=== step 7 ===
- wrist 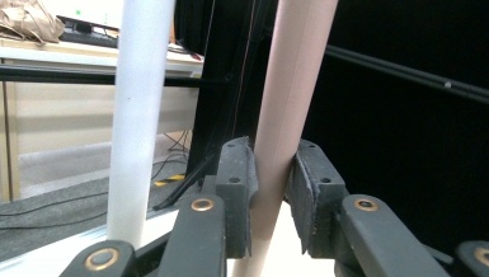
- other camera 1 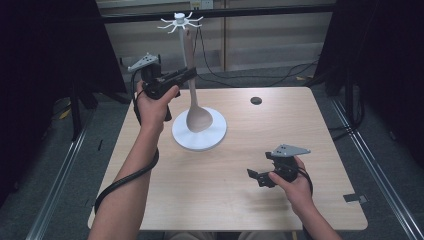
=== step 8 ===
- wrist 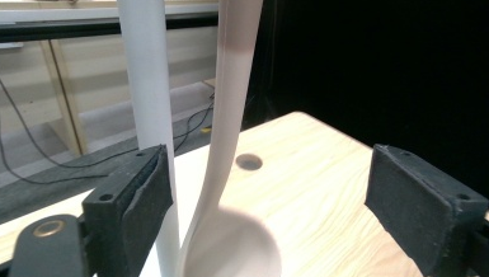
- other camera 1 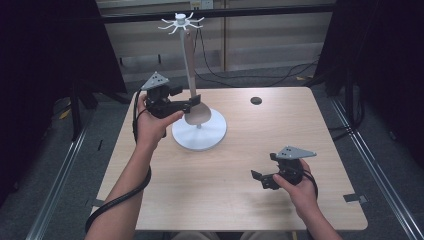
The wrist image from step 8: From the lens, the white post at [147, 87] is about 134 mm away.
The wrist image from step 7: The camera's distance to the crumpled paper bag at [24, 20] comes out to 1058 mm.
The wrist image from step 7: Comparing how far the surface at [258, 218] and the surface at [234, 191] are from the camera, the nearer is the surface at [234, 191].
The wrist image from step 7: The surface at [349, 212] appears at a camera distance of 67 mm.
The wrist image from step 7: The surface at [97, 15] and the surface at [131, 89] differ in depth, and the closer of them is the surface at [131, 89].
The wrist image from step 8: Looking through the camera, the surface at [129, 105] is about 1837 mm away.
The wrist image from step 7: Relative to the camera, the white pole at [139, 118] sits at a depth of 120 mm.
